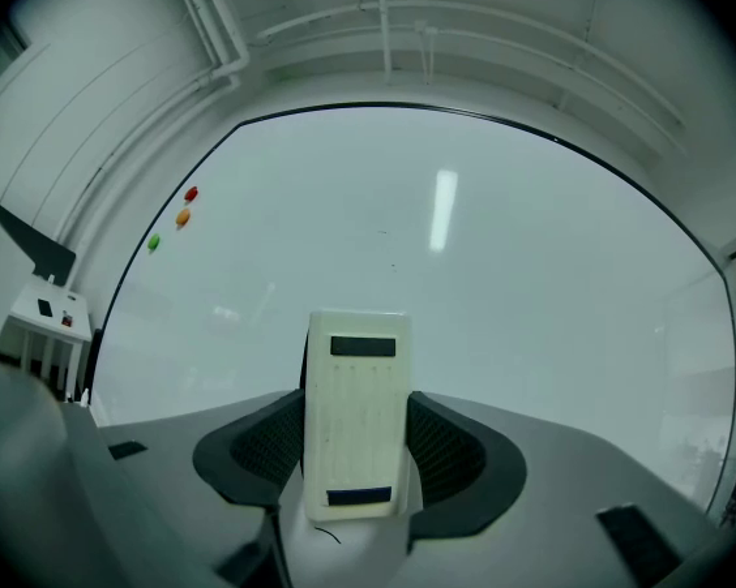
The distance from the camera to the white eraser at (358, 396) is 83 mm.
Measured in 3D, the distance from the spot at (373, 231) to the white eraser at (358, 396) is 123 mm.
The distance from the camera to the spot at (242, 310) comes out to 152 mm.
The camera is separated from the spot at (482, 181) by 161 mm.
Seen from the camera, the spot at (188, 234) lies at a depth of 211 mm.
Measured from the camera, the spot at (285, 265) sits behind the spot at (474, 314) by 38 mm.
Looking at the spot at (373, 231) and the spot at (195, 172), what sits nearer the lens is the spot at (373, 231).
